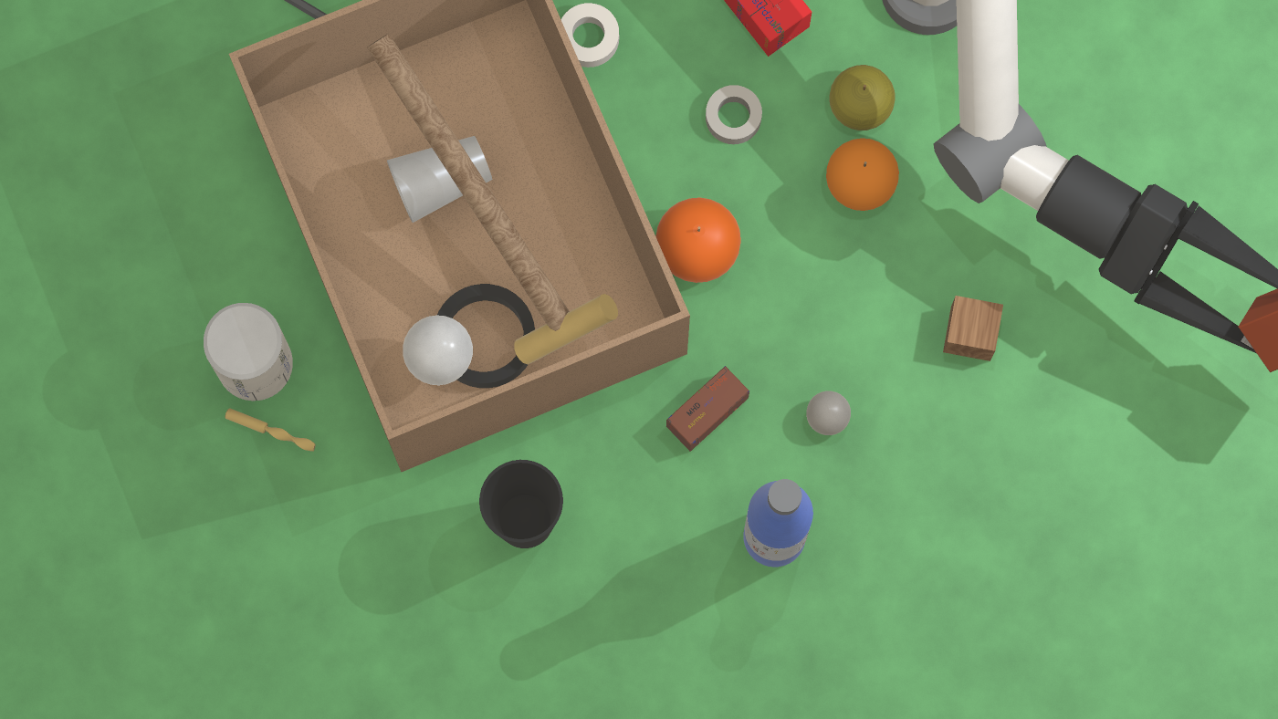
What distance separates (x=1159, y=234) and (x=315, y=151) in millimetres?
833

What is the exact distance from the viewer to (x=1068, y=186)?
3050 mm

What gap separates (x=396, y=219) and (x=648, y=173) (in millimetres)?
251

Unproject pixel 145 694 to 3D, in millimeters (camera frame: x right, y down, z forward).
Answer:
(-469, 319, 3164)

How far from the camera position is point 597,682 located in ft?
10.390

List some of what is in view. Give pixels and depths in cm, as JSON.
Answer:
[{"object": "hammer", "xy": [493, 217], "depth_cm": 313.4}]

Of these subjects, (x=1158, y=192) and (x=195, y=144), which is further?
(x=195, y=144)

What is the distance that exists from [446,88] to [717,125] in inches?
10.64

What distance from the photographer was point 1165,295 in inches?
121.60

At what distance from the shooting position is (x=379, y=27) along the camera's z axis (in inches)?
126.19

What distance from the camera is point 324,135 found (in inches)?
129.01

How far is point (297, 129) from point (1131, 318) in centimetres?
83.9

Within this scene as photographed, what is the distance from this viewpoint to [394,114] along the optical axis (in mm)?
3282

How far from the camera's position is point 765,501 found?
302.4cm

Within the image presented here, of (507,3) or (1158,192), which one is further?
(507,3)

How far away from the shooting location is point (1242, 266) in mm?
3021

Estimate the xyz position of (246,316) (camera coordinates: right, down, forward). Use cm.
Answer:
(-36.9, -4.1, 312.9)
